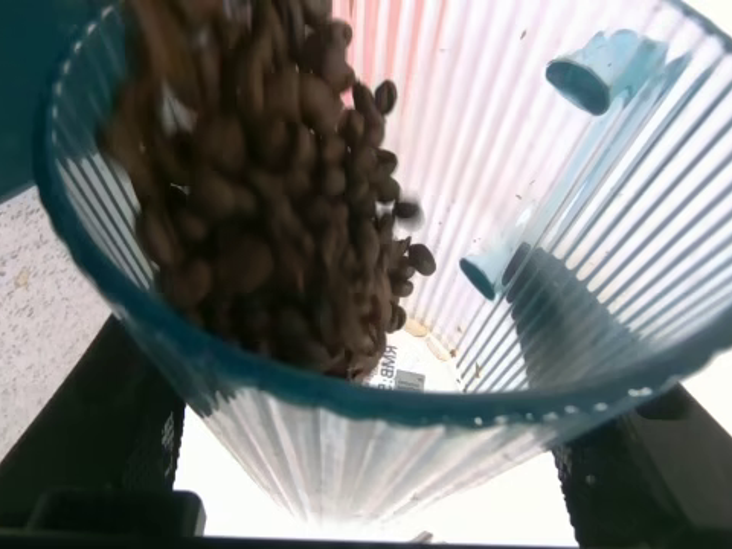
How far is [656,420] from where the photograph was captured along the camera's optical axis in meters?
0.085

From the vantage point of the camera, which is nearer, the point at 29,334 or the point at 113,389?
the point at 113,389

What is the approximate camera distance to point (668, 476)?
7.6 cm

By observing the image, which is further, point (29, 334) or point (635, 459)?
point (29, 334)

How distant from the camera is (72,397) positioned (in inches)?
2.91

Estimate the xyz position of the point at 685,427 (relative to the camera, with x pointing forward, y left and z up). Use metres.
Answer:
(0.083, -0.051, -0.024)

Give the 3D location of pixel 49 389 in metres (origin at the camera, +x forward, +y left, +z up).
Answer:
(0.351, 0.240, -0.087)

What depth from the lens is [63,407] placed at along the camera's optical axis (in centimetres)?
7.2

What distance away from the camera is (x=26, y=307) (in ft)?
0.864

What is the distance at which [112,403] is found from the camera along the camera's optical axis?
0.246 ft

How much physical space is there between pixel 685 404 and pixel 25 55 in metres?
0.145

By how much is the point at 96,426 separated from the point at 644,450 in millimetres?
84

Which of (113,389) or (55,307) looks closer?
(113,389)

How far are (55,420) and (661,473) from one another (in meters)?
0.091

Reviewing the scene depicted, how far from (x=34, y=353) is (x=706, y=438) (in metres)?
0.345

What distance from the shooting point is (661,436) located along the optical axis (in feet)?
0.268

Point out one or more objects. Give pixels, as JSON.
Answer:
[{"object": "tilted cup", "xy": [443, 244]}]

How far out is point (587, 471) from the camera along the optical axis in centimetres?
9.1
